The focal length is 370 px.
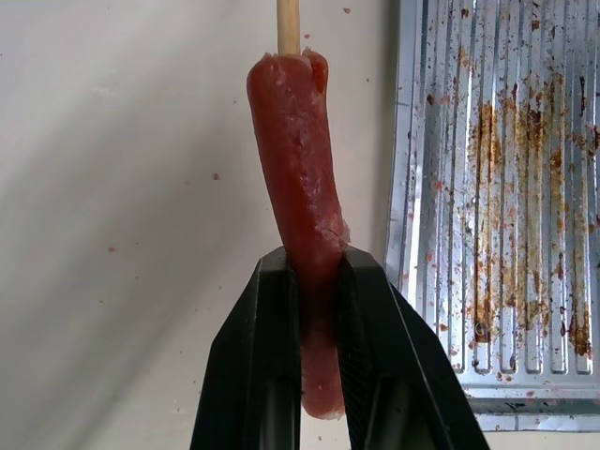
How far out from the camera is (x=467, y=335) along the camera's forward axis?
0.16 meters

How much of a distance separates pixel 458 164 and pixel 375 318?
0.399 feet

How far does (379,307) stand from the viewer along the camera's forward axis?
69 millimetres

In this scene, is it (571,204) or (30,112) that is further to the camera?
(571,204)

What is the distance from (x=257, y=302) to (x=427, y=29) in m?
0.15

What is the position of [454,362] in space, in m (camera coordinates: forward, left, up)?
(0.160, -0.069, -0.060)

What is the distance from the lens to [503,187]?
6.59 inches

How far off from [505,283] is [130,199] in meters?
0.17

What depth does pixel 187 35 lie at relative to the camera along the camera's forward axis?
15.1cm

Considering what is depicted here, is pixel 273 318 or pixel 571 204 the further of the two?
pixel 571 204

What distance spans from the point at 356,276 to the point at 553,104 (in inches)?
6.28

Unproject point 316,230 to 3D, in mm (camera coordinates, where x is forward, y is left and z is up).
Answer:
(81, -4, -1)

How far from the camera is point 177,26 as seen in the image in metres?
0.15

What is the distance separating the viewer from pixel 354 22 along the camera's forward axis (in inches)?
6.40

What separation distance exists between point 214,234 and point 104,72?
0.08 meters

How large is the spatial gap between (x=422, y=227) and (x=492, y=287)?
0.04m

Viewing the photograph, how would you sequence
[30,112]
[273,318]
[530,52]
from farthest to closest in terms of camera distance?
[530,52]
[30,112]
[273,318]

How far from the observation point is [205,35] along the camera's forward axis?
0.15 meters

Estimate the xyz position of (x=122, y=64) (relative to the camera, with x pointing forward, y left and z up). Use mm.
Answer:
(146, 69, 64)

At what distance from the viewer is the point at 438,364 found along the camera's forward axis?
2.42 inches

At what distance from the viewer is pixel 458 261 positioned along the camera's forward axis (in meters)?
0.16

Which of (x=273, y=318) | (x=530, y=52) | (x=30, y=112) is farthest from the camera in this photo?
(x=530, y=52)

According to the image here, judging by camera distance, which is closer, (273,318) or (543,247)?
(273,318)
